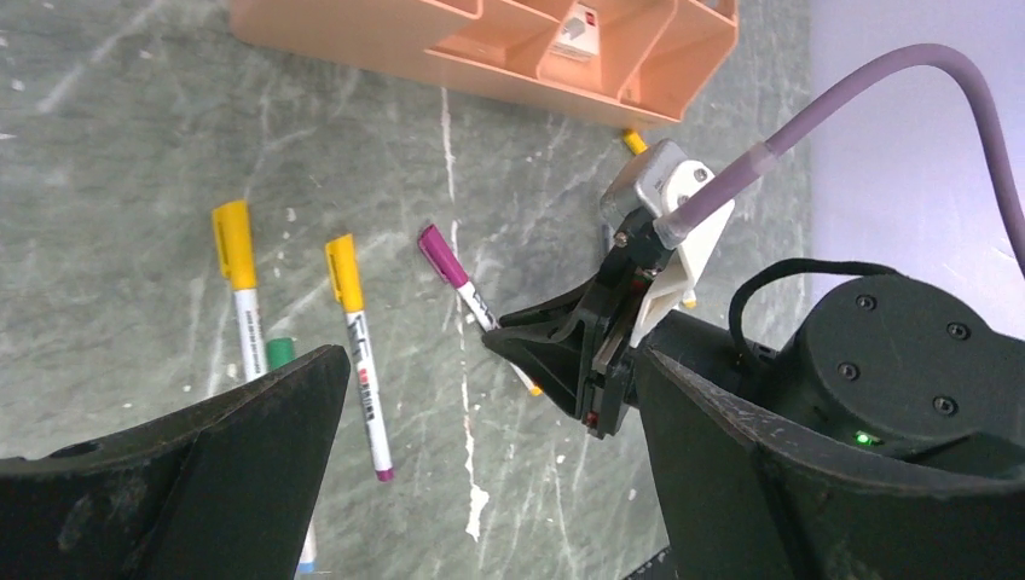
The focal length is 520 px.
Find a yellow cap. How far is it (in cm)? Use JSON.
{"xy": [232, 236], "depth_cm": 24.1}
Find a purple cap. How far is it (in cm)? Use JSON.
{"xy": [432, 244], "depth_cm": 31.4}
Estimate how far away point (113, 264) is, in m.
0.22
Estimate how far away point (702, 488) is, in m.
0.10
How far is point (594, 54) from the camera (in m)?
0.35
